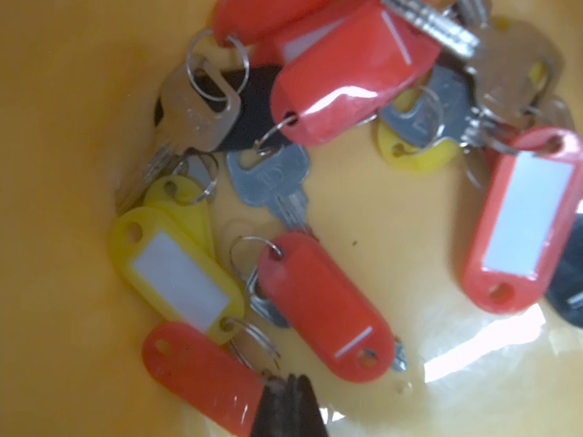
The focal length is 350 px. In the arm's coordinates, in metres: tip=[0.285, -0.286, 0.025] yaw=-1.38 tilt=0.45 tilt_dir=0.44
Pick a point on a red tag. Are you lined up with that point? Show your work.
Red tag: pixel (314, 295)
Going straight down, the gripper lands at: (292, 359)
Gap right in the picture: about 0.007 m
Gap up in the picture: about 0.021 m
Picture right, in the arm's axes = (cos(yaw), sin(yaw)) = (cos(-1.38), sin(-1.38)) = (0.190, -0.982)
Picture up, in the arm's axes = (-sin(yaw), cos(yaw)) = (0.982, 0.190)
Move = gap right * picture right + gap up * picture up = 0.007 * (0.190, -0.982) + 0.021 * (0.982, 0.190) = (0.022, -0.003) m
Target = tip + move = (0.285, -0.286) + (0.022, -0.003) = (0.307, -0.289) m
Length of the move = sqrt(0.022^2 + (-0.003)^2) = 0.022 m
Lined up (within 0.02 m)? 0.022 >= 0.02, so no
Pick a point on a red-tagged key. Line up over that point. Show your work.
Red-tagged key: pixel (541, 181)
Going straight down, the gripper lands at: (292, 359)
Gap right in the picture: about 0.064 m
Gap up in the picture: about 0.053 m
Picture right, in the arm's axes = (cos(yaw), sin(yaw)) = (cos(-1.38), sin(-1.38)) = (0.190, -0.982)
Picture up, in the arm's axes = (-sin(yaw), cos(yaw)) = (0.982, 0.190)
Move = gap right * picture right + gap up * picture up = 0.064 * (0.190, -0.982) + 0.053 * (0.982, 0.190) = (0.064, -0.053) m
Target = tip + move = (0.285, -0.286) + (0.064, -0.053) = (0.349, -0.339) m
Length of the move = sqrt(0.064^2 + (-0.053)^2) = 0.083 m
Lined up before moving (within 0.02 m)? 0.083 >= 0.02, so no
